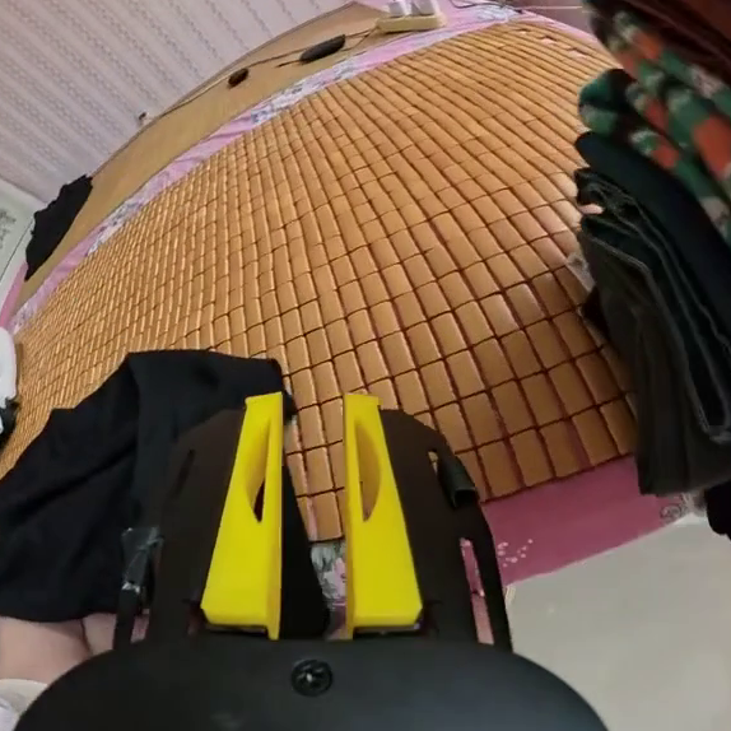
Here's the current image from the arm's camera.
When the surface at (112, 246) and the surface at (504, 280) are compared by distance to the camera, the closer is the surface at (504, 280).
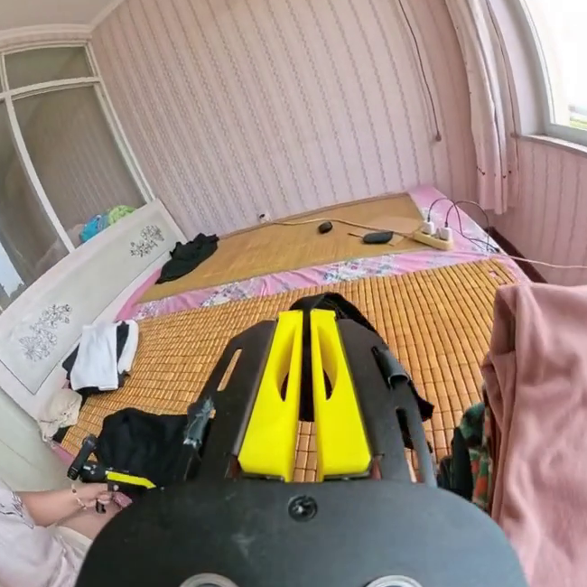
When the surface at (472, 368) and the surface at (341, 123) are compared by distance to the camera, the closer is the surface at (472, 368).
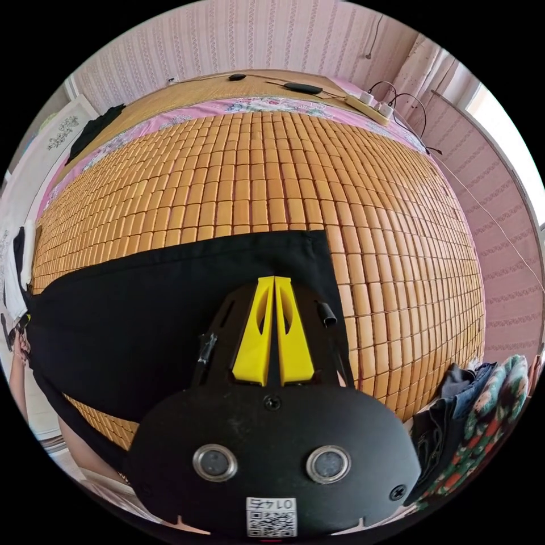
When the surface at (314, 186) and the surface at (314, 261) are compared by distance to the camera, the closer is the surface at (314, 261).
